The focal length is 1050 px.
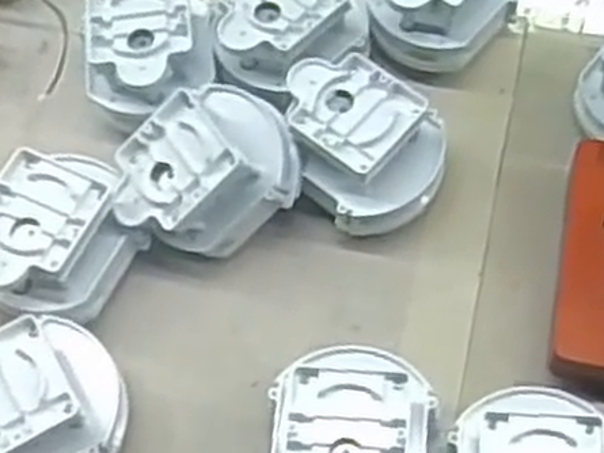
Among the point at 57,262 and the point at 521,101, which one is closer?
the point at 57,262

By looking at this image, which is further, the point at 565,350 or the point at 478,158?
the point at 478,158

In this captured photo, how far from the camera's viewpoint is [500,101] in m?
0.48

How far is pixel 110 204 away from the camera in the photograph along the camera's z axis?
0.43 m

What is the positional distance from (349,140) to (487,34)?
9.9cm

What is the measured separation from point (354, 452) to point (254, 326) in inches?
3.68

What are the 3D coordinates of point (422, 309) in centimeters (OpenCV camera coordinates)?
(5.0, 3.5, 43.5)

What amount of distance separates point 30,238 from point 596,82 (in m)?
0.24

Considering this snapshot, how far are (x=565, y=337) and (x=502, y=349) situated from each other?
27 mm

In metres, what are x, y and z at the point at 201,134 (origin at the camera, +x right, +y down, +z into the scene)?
(-0.040, -0.036, 0.416)

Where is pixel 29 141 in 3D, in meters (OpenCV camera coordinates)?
(-0.124, -0.039, 0.486)

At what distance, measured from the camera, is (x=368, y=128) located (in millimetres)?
423

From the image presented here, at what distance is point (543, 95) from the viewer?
1.557ft

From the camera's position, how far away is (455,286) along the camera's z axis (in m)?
0.44

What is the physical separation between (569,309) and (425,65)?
0.13 m

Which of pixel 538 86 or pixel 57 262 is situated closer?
pixel 57 262

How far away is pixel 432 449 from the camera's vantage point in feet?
1.33

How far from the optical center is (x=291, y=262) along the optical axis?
45.6cm

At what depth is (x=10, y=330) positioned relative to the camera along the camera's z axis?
398mm

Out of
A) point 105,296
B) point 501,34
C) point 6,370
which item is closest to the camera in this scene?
point 6,370

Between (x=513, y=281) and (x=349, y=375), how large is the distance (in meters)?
0.09

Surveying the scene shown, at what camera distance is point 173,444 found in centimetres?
42.3

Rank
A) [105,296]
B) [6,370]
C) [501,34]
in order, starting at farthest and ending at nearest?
[501,34]
[105,296]
[6,370]
